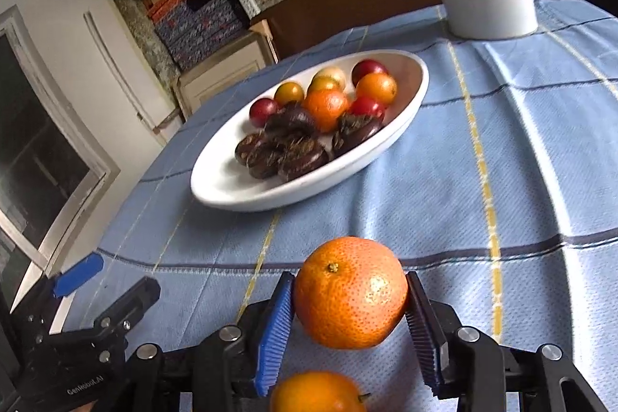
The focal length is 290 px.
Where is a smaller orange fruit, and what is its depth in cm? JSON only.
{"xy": [378, 87], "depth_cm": 23.9}
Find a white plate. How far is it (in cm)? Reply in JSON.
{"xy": [221, 183], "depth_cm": 27.2}
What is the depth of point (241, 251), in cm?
21.8
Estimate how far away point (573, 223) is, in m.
0.12
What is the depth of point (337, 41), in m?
0.55
